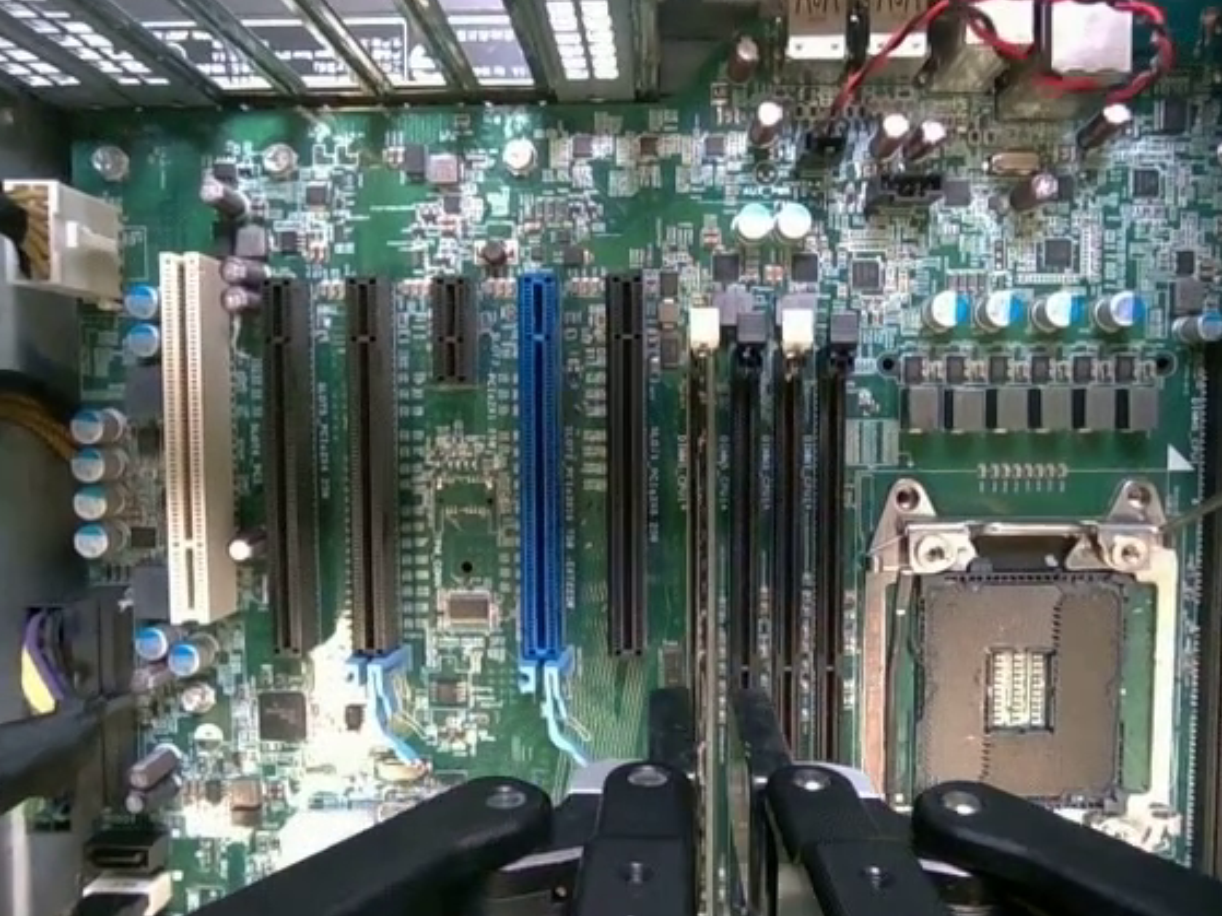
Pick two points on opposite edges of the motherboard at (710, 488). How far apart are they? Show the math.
Physical span ≈ 26.8 cm
Endpoints: (82, 495), (1199, 484)
Apparent span = √((1199 - 82)² + (495 - 484)²) = 1117 px
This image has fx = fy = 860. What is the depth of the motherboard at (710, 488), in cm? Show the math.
Distance from the camera = focal length · physical span / apparent span = 860 · 26.8 / 1117 = 20.6 cm
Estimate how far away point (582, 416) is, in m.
0.21
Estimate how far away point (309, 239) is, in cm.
20.6
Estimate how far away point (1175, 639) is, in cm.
20.9
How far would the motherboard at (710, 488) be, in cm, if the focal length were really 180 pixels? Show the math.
Distance from the camera = focal length · physical span / apparent span = 180 · 26.8 / 1117 = 4.3 cm
